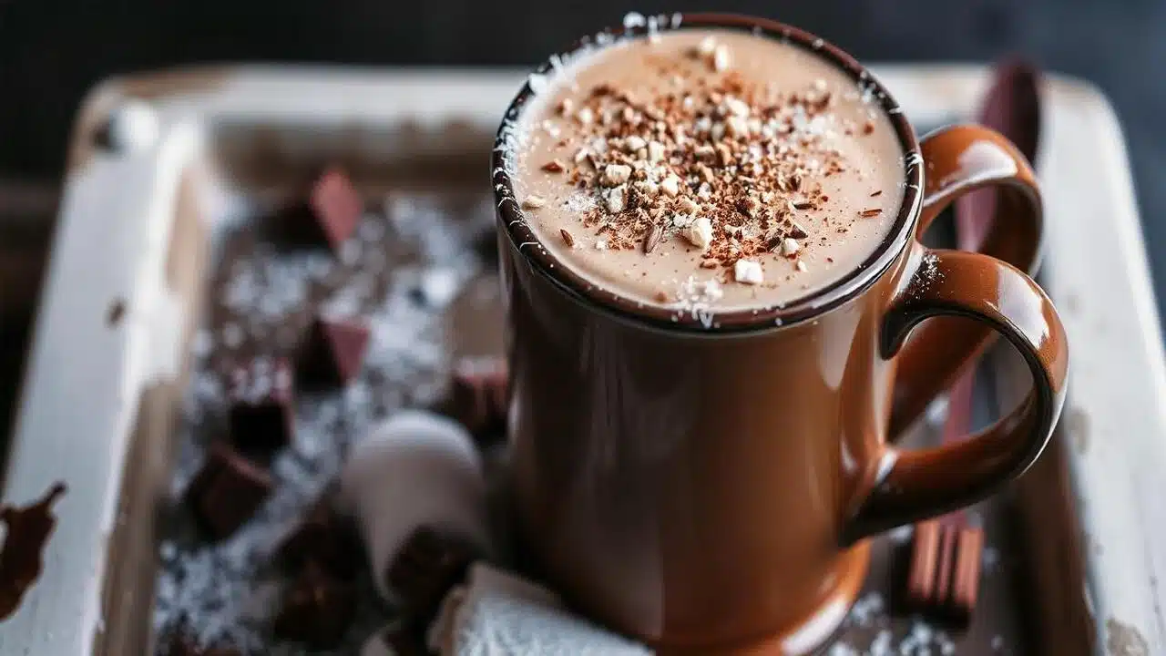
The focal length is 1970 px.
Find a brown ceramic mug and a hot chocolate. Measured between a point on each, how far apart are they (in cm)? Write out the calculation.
Brown ceramic mug: at (764, 412), depth ≈ 38.4 cm
Hot chocolate: at (708, 169), depth ≈ 39.4 cm
Offset across the image ≈ 4.9 cm
Depth offset = 39.4 − 38.4 = 1.0 cm
Straight-line distance = √(offset across the image² + depth offset²) = √(4.9² + 1.0²) = 5.0 cm
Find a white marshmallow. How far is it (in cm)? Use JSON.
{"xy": [516, 621], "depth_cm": 42.3}
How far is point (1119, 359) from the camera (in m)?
0.465
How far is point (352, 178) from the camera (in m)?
0.537
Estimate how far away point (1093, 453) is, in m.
0.448
